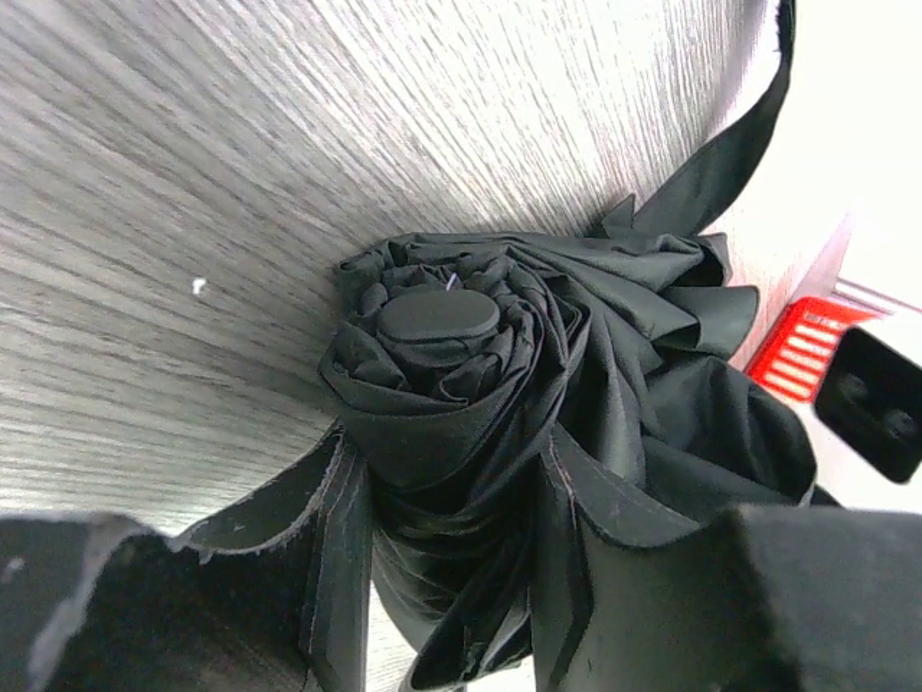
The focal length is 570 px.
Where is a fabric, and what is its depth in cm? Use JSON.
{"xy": [476, 418], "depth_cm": 10.4}
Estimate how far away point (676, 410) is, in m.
0.197
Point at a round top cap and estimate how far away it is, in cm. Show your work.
Pixel: (440, 312)
Edges: (379, 315), (499, 315)
Size in pixels = 499 − 379 = 120 px
True size ≈ 2.4 cm
Distance from the camera = focal length × true size / size in pixels = 570 × 2.4 / 120 = 11.4 cm
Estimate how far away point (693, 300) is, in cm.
18.9
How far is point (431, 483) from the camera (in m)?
0.110
